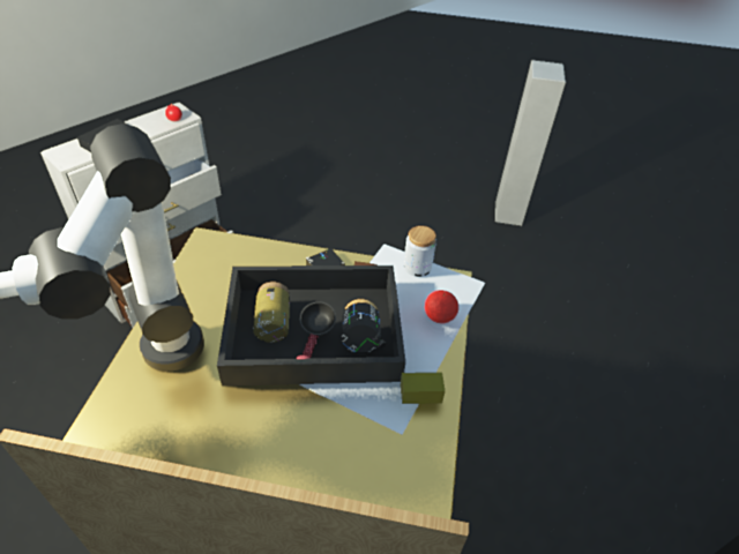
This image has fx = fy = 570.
In the real scene, the bowl at pixel <318, 317> and the block at pixel <422, 388> are separated by 0.30 m, point to point.
The distance between the lens and the bowl at pixel <318, 317> is 1.35 m.
The distance between the lens and the block at pixel <422, 388> is 1.22 m.
The depth of the jar at pixel <360, 327> is 1.24 m.
In camera coordinates, the point at <155, 353> has a depth of 1.26 m.
In the depth comparison of the point at <28, 307> and the point at <321, 381>, the closer one is the point at <321, 381>.
